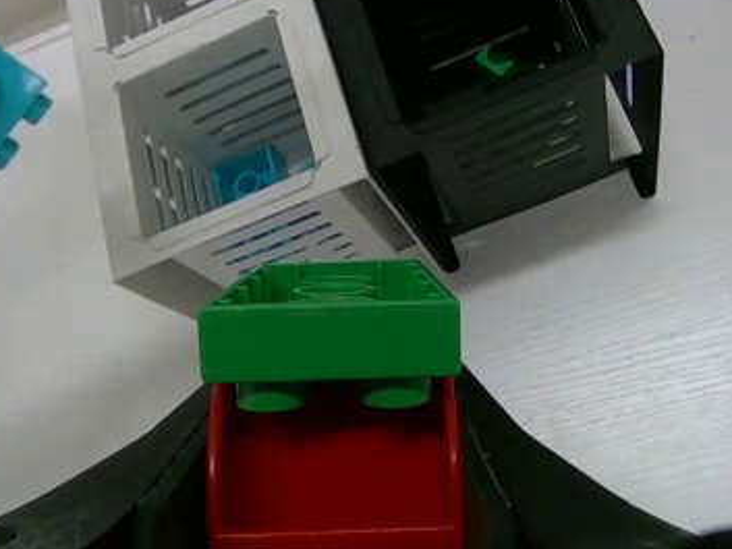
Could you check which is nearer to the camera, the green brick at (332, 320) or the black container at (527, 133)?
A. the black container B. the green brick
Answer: B.
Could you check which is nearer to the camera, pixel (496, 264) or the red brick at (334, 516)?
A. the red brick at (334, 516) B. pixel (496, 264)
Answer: A.
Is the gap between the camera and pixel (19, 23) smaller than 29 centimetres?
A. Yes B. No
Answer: B.
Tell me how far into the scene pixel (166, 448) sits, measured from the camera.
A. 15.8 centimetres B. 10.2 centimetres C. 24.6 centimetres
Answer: B.
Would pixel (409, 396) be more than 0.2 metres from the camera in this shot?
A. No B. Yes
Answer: A.
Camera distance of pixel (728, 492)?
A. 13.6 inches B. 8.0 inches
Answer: A.
